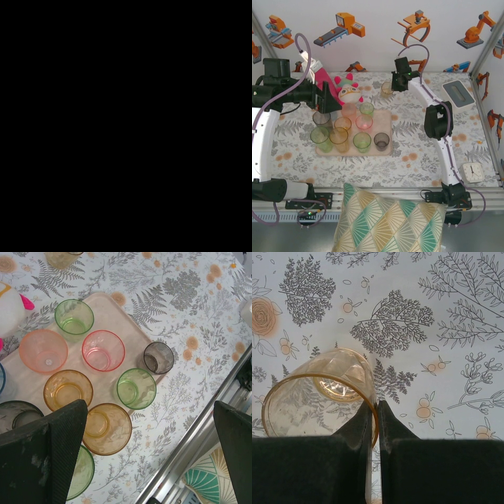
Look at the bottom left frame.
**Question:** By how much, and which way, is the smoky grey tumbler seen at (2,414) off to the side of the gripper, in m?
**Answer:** Close to 0.238 m to the left.

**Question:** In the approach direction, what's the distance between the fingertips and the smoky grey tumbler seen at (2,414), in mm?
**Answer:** 83 mm forward.

